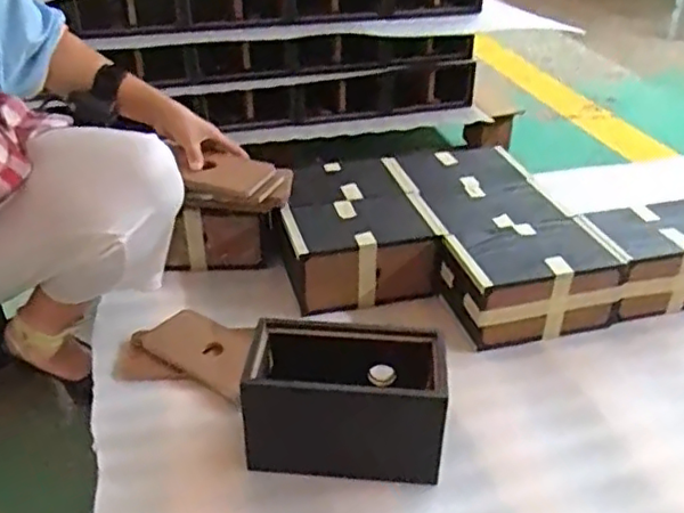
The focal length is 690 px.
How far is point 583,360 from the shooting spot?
0.939 m

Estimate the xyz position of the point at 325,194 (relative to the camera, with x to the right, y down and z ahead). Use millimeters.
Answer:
(-27, -102, 1141)

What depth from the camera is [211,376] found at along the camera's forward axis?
920 millimetres

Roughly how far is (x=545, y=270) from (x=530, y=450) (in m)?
0.251

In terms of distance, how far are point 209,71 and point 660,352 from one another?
3.345 ft

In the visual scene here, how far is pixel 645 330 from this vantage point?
39.43 inches

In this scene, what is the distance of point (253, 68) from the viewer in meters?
1.499

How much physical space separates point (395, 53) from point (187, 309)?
2.834 feet

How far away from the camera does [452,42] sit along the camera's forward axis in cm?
161.7

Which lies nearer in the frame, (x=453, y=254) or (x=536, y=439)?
(x=536, y=439)

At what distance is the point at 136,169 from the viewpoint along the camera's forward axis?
0.890 m

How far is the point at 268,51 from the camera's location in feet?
4.832

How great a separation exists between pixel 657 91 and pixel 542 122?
469 mm

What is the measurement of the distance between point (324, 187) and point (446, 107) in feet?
2.058

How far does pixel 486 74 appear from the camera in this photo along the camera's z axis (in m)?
1.816

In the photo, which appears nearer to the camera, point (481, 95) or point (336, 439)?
point (336, 439)

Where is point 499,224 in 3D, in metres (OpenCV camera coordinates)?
(0.238, -0.049, 1.043)

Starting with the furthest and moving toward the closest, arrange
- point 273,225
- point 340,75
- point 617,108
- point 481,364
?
point 617,108
point 340,75
point 273,225
point 481,364

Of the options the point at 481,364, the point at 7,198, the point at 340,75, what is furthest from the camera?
the point at 340,75

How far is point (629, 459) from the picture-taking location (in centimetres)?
79.3

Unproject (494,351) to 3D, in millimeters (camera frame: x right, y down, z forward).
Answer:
(212, 133, 964)

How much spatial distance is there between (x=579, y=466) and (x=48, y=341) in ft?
2.461

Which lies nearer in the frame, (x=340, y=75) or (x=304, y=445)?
(x=304, y=445)
